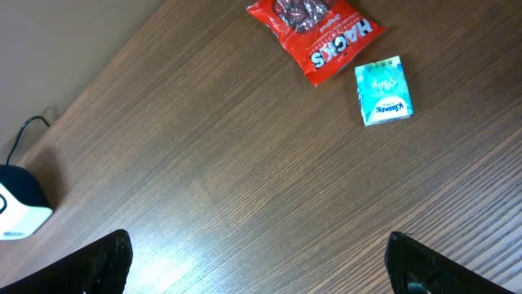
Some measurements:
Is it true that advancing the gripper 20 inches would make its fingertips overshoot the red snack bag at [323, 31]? Yes.
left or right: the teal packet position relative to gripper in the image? right
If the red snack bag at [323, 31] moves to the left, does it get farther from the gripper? No.
